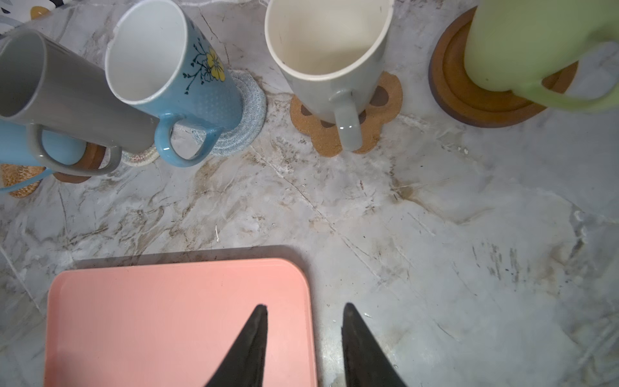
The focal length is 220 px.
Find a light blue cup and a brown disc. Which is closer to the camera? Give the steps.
Light blue cup: at (155, 42), depth ~ 19.4 cm
Brown disc: at (91, 160), depth ~ 31.8 cm
Depths: 19.4 < 31.8
Closer: light blue cup
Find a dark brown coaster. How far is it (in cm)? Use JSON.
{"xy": [482, 108], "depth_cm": 19.4}
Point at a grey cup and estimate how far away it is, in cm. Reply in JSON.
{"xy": [56, 94], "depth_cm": 19.3}
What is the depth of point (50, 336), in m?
0.30
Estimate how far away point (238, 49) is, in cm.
28.2
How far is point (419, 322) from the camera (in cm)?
19.9
